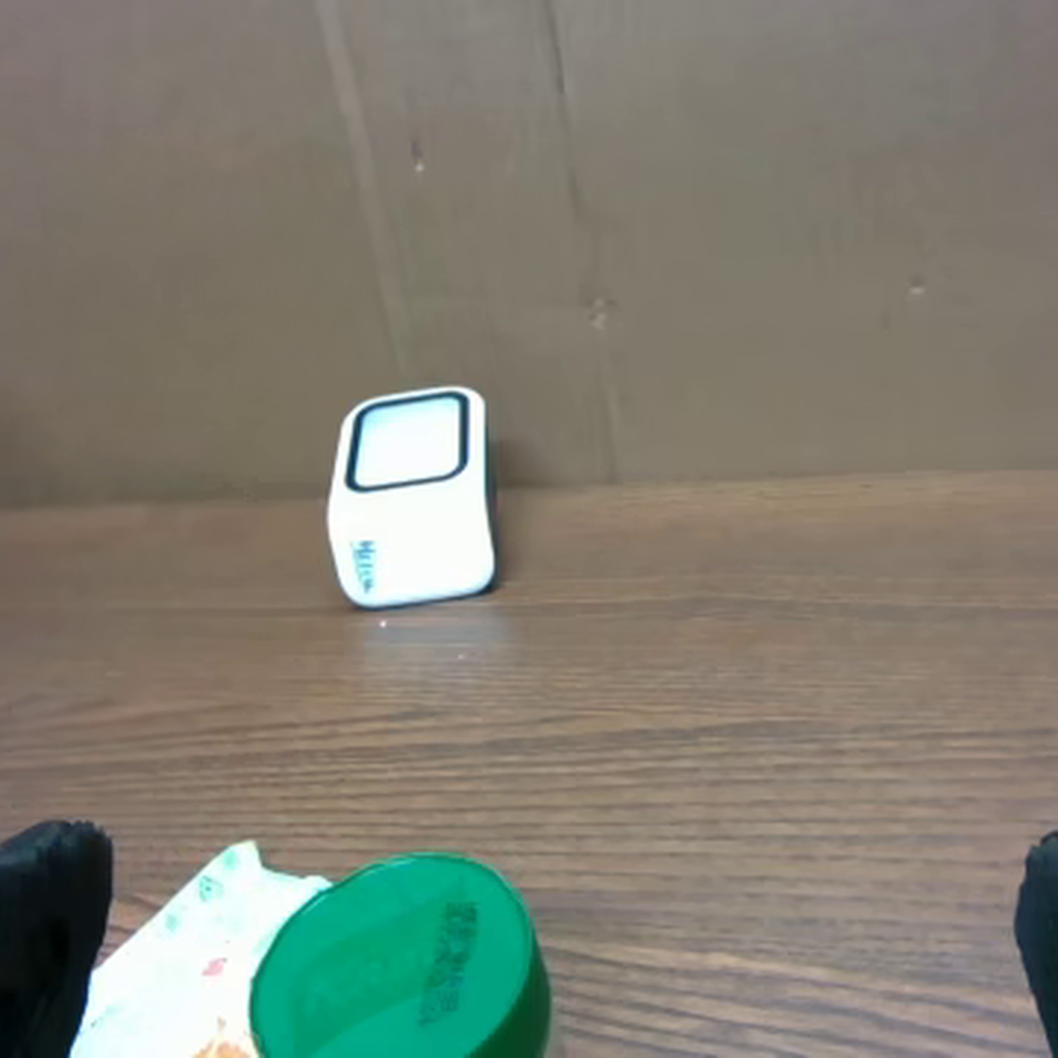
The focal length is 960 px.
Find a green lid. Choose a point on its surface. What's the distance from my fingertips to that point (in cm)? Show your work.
Where the fingertips would meet: at (565, 874), depth ≈ 9.5 cm
Green lid: at (404, 965), depth ≈ 21.4 cm
Ahead = object depth - fingertip depth = 21.4 - 9.5 = 11.9 cm
Right of the fingertips ≈ -3.7 cm
Down from the fingertips ≈ 6.4 cm
Straight-line distance = √(ahead² + right² + down²) = √(11.9² + (-3.7)² + 6.4²) = 14.0 cm
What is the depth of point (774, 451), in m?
0.619
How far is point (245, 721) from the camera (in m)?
0.464
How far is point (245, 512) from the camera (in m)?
0.719
